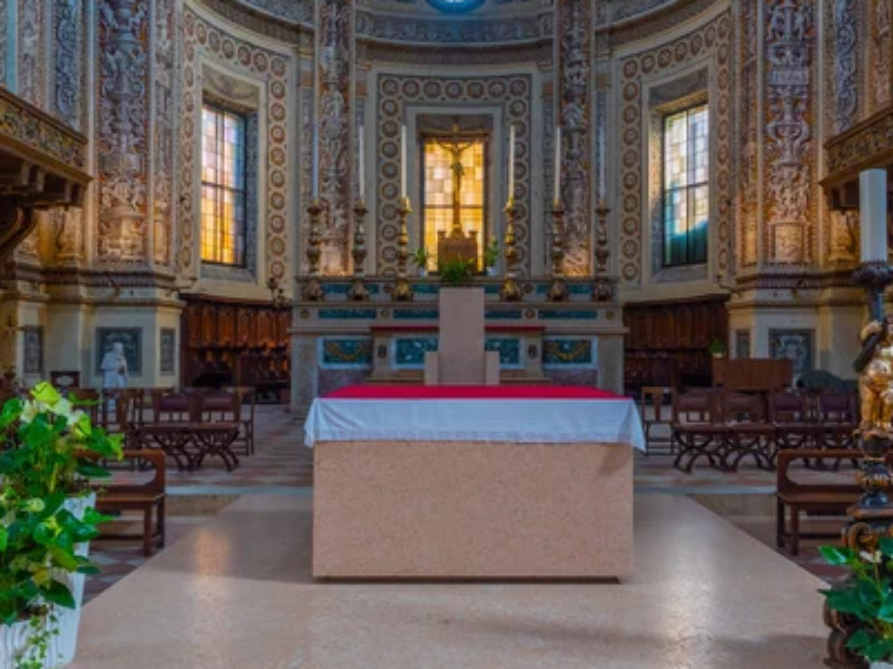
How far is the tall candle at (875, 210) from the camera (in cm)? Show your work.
Edge pixels: (873, 168), (875, 262)
True span ≈ 35.4 cm
Span in pixels = √((875 - 873)² + (262 - 168)²) = 94 px
Focal length ≈ 1140 px
Depth = focal length · true span / span in pixels = 1140 · 35.4 / 94 = 429.3 cm
